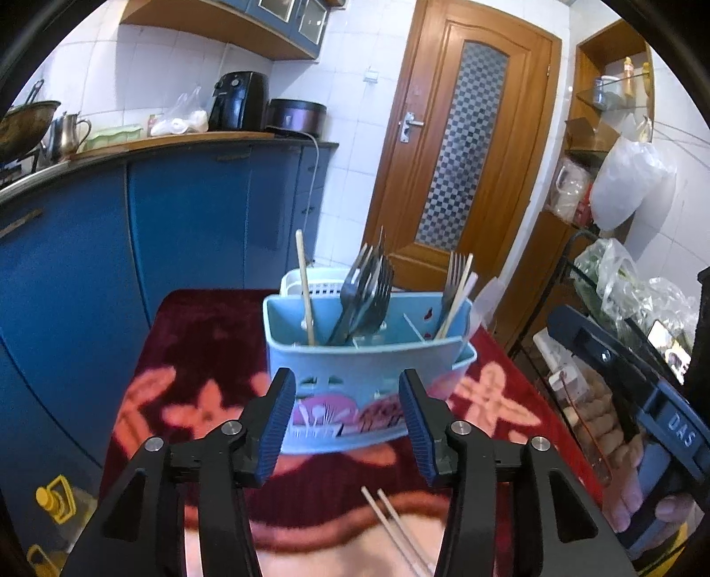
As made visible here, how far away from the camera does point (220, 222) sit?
2.480 ft

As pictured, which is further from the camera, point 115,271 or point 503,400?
point 115,271

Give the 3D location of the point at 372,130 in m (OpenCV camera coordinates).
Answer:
(0.123, -0.955, 1.294)

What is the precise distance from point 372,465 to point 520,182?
1561 millimetres

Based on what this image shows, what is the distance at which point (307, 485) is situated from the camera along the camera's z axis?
204 mm

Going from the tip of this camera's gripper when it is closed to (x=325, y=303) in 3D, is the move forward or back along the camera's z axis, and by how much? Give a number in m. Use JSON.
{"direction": "forward", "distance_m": 0.089}

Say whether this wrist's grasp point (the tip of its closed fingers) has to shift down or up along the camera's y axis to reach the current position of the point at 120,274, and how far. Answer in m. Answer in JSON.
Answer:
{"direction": "up", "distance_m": 0.099}

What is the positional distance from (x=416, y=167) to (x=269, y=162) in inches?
32.01

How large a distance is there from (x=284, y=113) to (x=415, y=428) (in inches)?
56.93

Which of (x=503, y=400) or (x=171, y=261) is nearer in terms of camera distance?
(x=503, y=400)

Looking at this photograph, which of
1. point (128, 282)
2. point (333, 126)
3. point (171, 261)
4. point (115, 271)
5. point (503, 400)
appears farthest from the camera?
point (333, 126)

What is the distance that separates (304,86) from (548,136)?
142.6cm

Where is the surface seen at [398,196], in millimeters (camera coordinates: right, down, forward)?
(269, -594, 1426)

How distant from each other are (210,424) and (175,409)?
45mm

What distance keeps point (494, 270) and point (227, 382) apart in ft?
5.227

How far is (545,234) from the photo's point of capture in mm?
1048

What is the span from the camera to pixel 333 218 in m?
1.621

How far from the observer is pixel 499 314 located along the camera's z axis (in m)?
1.411

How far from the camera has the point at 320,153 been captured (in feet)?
4.192

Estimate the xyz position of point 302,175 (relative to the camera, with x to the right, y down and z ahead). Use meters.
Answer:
(-0.223, -0.603, 1.181)

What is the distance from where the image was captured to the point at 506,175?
1.198 m

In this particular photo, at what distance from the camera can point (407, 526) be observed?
6.97 inches

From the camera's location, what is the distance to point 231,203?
0.773 metres

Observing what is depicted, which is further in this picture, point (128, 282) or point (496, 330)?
point (496, 330)

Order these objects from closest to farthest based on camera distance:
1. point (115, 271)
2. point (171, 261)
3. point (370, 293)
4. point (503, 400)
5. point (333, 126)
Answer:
point (370, 293) < point (503, 400) < point (115, 271) < point (171, 261) < point (333, 126)

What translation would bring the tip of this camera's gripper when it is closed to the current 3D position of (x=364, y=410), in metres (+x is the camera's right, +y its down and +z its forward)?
(0.012, 0.051, 0.079)

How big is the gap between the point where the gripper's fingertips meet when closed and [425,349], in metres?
0.081
